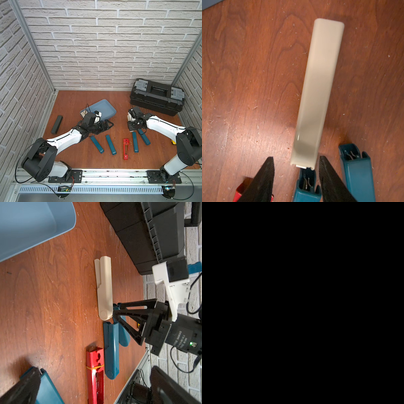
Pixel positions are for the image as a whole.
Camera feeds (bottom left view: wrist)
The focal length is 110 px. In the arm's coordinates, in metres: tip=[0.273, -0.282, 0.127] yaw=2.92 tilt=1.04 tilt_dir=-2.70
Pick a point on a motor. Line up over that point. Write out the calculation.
Motor: pixel (182, 337)
Going straight down, the gripper lands at: (32, 347)
Error right in the image ≈ 0.152 m
Error up in the image ≈ 0.009 m
Image right, in the arm's axes = (cos(yaw), sin(yaw)) = (cos(2.92), sin(2.92)) = (-0.976, 0.220)
Image up, in the arm's axes = (-sin(yaw), cos(yaw)) = (-0.220, -0.976)
Move = error right · image right + error up · image up = 0.152 · (-0.976, 0.220) + 0.009 · (-0.220, -0.976) = (-0.150, 0.025) m
Goal = tip + move = (0.273, -0.282) + (-0.150, 0.025) = (0.123, -0.257) m
Distance to move = √((-0.150)² + 0.025²) = 0.152 m
Lined up before moving (within 0.02 m)? 0.152 ≥ 0.02, so no
